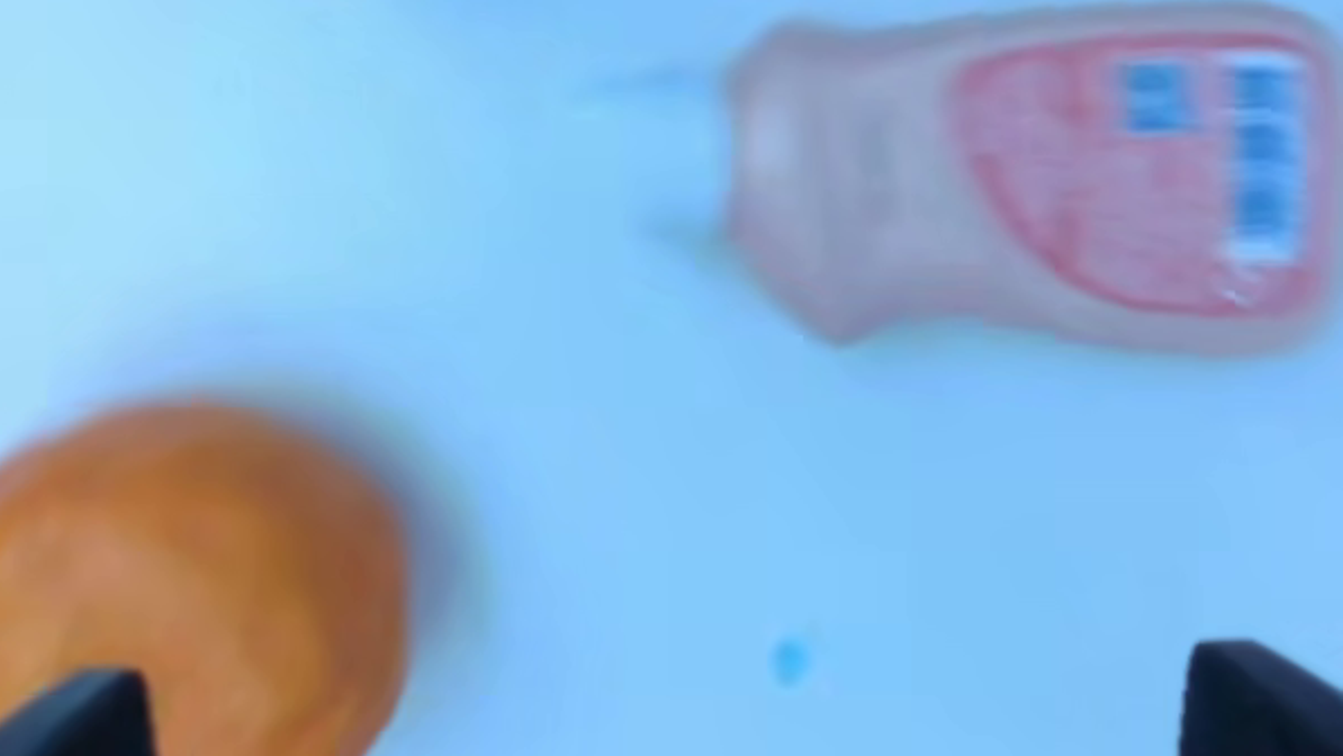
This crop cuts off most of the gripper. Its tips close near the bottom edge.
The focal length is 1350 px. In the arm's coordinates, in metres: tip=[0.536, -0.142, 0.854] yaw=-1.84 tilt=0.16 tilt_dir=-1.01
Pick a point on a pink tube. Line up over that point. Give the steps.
Pink tube: pixel (1049, 178)
Going straight down, the gripper lands at: (566, 367)
Error right in the image: about 0.072 m
Error up in the image: about 0.035 m
Image right, in the arm's axes = (cos(yaw), sin(yaw)) = (cos(-1.84), sin(-1.84)) = (-0.266, -0.964)
Image up, in the arm's axes = (-sin(yaw), cos(yaw)) = (0.964, -0.266)
Move = error right * image right + error up * image up = 0.072 * (-0.266, -0.964) + 0.035 * (0.964, -0.266) = (0.015, -0.079) m
Target = tip + move = (0.536, -0.142) + (0.015, -0.079) = (0.551, -0.221) m
Distance to move = sqrt(0.015^2 + (-0.079)^2) = 0.080 m
Lined up before moving (within 0.02 m)? 0.080 >= 0.02, so no
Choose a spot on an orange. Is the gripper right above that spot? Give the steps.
Orange: pixel (163, 608)
Going straight down, the gripper lands at: (566, 367)
Error right in the image: about -0.060 m
Error up in the image: about -0.018 m
Image right, in the arm's axes = (cos(yaw), sin(yaw)) = (cos(-1.84), sin(-1.84)) = (-0.266, -0.964)
Image up, in the arm's axes = (-sin(yaw), cos(yaw)) = (0.964, -0.266)
Move = error right * image right + error up * image up = -0.060 * (-0.266, -0.964) + (-0.018) * (0.964, -0.266) = (-0.001, 0.063) m
Target = tip + move = (0.536, -0.142) + (-0.001, 0.063) = (0.535, -0.079) m
Distance to move = sqrt((-0.001)^2 + 0.063^2) = 0.063 m
Lined up (within 0.02 m)? 0.063 >= 0.02, so no
